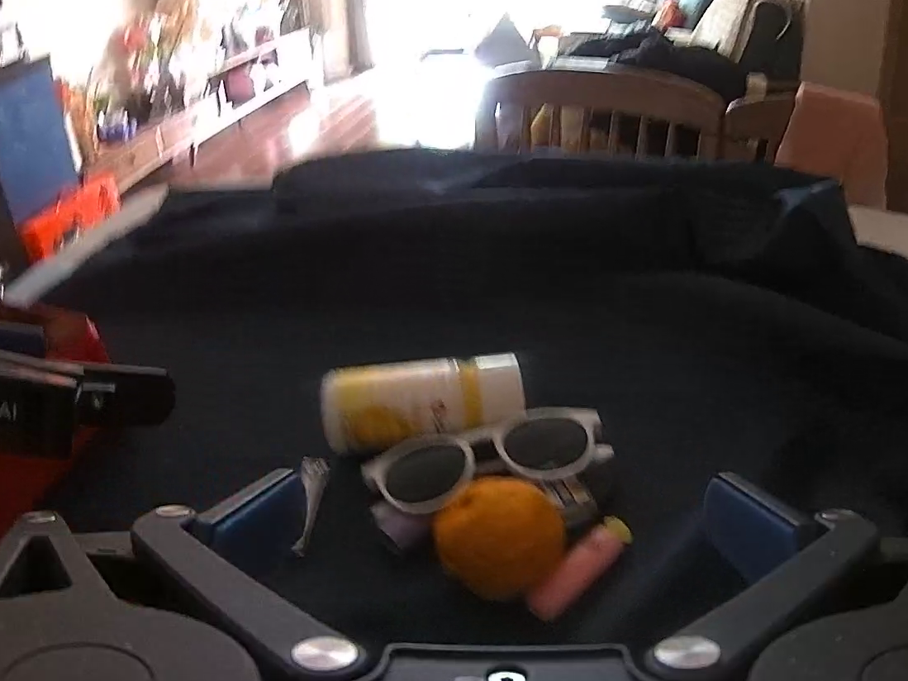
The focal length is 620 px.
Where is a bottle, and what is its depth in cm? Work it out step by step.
Location: (423, 398)
Edges: (322, 414), (524, 392)
Size in pixels = √((524 - 322)² + (414 - 392)²) = 203 px
Physical size ≈ 10.7 cm
Depth = focal length × physical size / size in pixels = 620 × 10.7 / 203 = 32.7 cm
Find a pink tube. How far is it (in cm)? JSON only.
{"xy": [576, 568], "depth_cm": 25.6}
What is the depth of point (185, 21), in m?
2.87
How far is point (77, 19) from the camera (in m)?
2.16
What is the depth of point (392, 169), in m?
0.57
